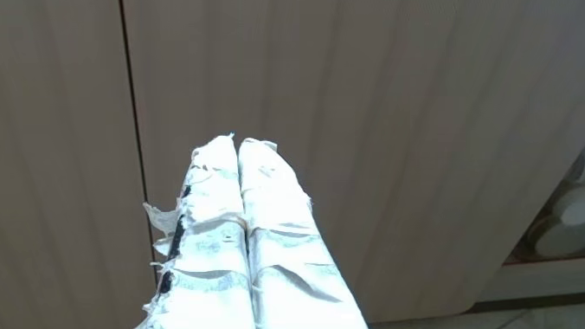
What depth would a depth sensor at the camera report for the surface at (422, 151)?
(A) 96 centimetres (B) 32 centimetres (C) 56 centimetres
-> C
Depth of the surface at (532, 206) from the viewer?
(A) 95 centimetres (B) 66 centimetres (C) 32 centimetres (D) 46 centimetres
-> B
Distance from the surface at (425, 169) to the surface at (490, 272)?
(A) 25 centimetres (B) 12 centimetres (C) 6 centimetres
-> A
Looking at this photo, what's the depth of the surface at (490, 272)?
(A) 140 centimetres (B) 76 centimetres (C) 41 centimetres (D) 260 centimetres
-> B
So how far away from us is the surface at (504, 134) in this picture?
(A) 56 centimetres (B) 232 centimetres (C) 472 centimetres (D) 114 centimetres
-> A
